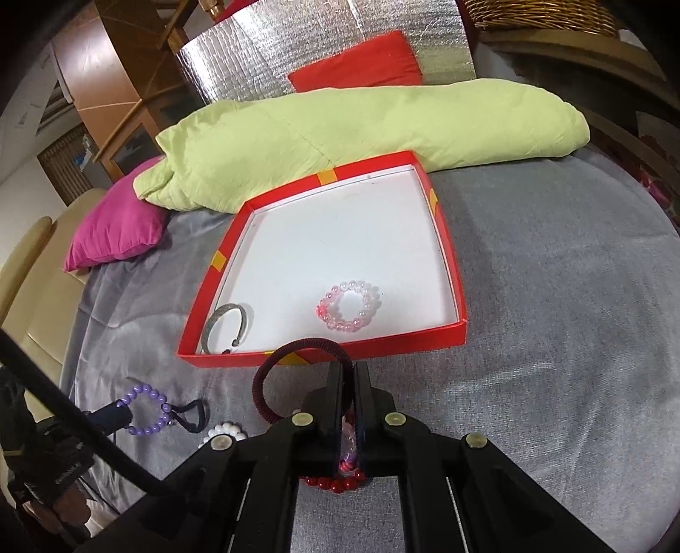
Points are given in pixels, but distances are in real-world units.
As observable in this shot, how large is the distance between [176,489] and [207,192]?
0.456 metres

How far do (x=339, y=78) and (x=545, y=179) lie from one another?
70.2cm

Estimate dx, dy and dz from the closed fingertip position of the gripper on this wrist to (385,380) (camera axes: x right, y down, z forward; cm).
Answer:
(2.7, 1.8, 4.1)

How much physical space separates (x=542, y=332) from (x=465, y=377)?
0.070 metres

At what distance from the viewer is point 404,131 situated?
28.9 cm

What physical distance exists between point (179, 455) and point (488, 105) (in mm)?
551

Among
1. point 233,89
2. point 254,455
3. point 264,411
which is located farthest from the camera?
point 233,89

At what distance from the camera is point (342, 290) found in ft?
0.734

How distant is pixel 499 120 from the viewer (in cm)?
24.0

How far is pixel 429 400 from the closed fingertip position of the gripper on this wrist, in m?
0.064

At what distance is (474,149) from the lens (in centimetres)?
27.2

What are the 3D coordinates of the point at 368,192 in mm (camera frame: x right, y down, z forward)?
(30, -135, 310)

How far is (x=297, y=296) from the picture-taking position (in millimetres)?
243

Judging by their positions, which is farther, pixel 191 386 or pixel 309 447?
pixel 191 386

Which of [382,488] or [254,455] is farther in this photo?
[382,488]

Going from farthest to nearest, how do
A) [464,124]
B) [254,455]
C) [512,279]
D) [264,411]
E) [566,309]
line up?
[464,124] → [512,279] → [566,309] → [264,411] → [254,455]

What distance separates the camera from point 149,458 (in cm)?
18.7

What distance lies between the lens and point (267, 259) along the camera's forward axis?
30.0cm

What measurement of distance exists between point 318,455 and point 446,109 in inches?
15.20

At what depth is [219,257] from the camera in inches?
12.29

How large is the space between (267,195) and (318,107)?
0.523ft

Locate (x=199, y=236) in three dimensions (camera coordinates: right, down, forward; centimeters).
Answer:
(-30.3, -13.2, 47.3)

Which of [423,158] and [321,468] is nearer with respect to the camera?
[321,468]

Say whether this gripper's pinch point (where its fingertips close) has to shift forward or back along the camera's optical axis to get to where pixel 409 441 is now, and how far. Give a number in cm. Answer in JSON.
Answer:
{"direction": "back", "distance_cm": 6.1}

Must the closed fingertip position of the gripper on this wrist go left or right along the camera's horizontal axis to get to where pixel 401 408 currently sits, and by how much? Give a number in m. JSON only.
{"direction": "right", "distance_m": 0.035}

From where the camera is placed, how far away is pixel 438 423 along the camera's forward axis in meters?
0.141

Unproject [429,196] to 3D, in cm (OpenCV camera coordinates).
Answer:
(8.6, -10.4, 23.9)
